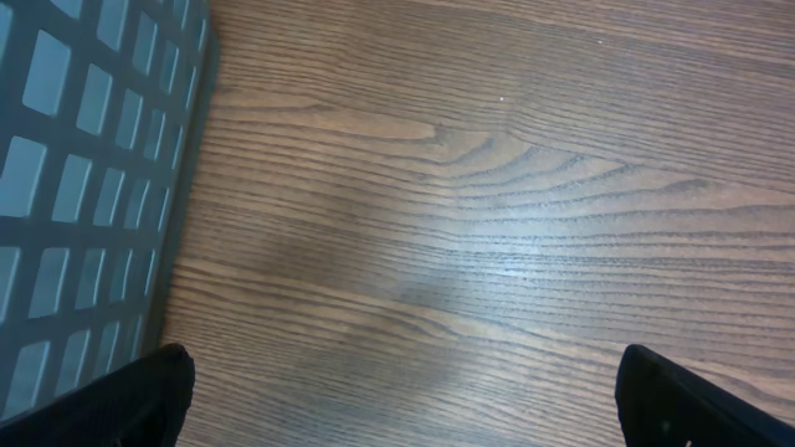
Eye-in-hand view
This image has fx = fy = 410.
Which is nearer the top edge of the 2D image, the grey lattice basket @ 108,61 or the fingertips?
The grey lattice basket @ 108,61
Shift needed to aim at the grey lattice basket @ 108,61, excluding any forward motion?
0.118 m left, then 0.060 m up
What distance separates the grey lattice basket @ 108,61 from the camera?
Approximately 0.163 m
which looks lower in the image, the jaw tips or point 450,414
Point 450,414
